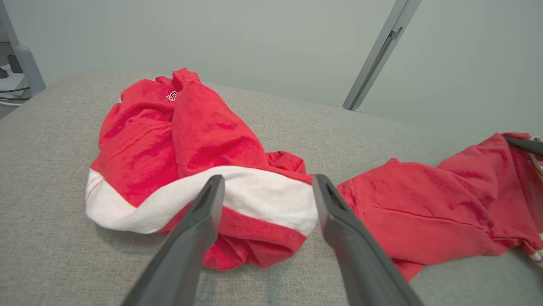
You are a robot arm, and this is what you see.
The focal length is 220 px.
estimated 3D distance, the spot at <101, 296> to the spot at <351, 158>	28.2 centimeters
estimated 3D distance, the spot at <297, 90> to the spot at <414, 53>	35.4 centimeters
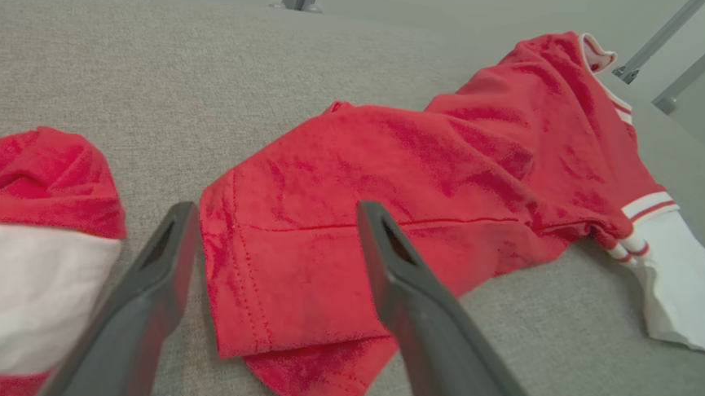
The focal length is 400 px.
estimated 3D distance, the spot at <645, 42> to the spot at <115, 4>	125.7 centimeters
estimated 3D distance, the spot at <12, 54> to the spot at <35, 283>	18.8 centimeters
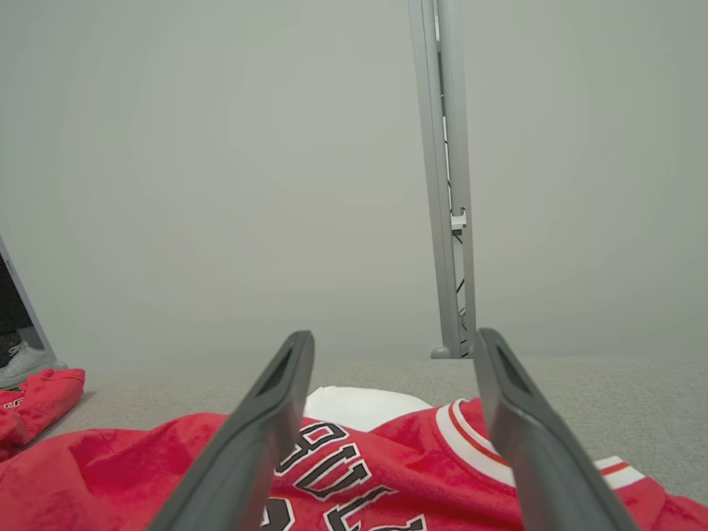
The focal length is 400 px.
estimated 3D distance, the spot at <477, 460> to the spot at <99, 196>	85.5 centimeters
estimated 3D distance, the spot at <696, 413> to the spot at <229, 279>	72.9 centimeters
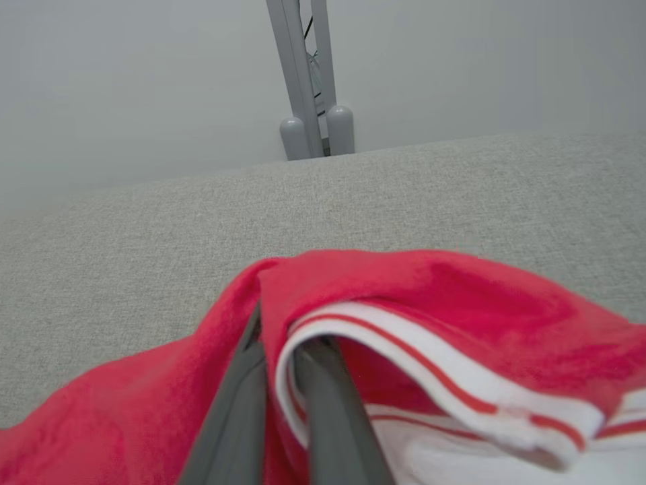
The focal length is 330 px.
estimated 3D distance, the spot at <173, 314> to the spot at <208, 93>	38.8 centimeters
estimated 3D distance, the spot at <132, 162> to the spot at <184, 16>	28.2 centimeters
